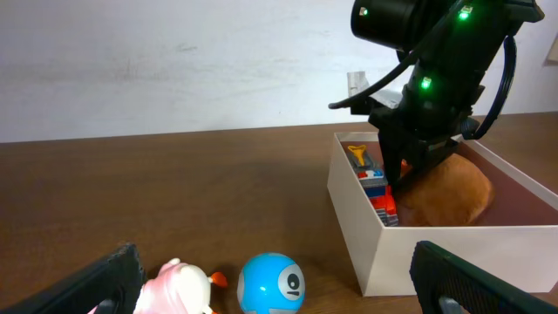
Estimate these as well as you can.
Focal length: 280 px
[request] If y coordinates were measured upward from the bottom edge of the photo, which of the blue ball seen at 272,287 or the brown plush seen at 448,197 would have the larger y?
[reply] the brown plush
[request] Could a small leftward step, from the camera's view, help line the gripper up with the brown plush seen at 448,197?
[reply] no
[request] Would a block dropped immediately to the image-right of the brown plush seen at 448,197 crowd the space between the brown plush seen at 448,197 and the blue ball seen at 272,287?
[reply] no
